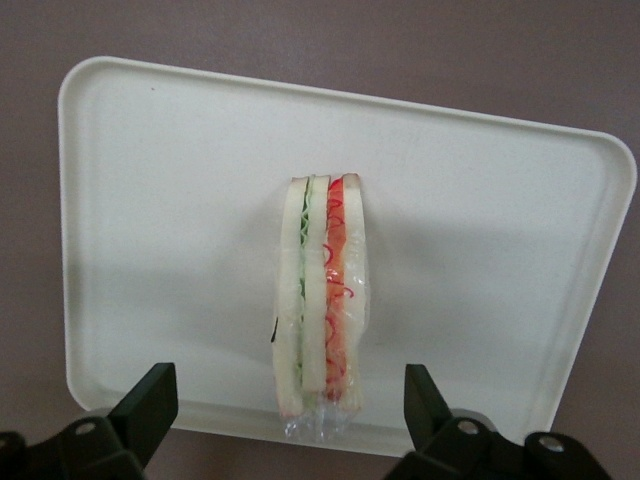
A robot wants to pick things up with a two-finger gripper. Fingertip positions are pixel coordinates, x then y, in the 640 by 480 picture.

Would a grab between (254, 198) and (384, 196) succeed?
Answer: No

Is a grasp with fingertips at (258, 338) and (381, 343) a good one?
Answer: Yes

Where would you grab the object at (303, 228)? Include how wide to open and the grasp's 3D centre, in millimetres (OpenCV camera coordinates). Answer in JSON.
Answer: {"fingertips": [[247, 307], [393, 304]], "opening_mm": 80, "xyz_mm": [-1, 33, 212]}

